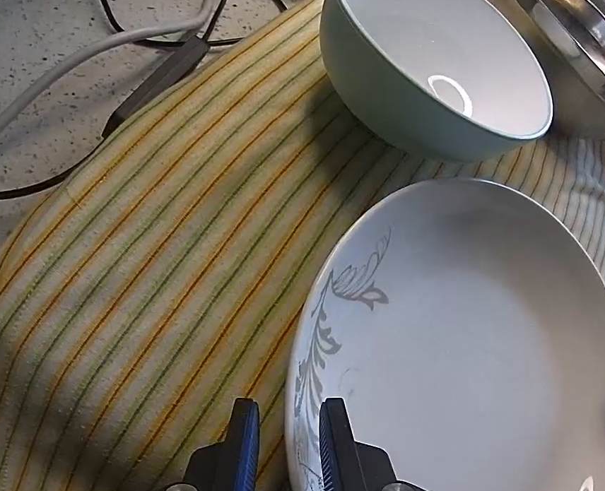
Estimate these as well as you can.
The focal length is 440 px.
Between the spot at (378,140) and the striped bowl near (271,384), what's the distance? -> Striped bowl not found
From this vantage point, how far off is the teal bowl near (440,63)? -> Roughly 7.9 inches
i need the depth for the spot at (560,197) -> Roughly 9.2 inches
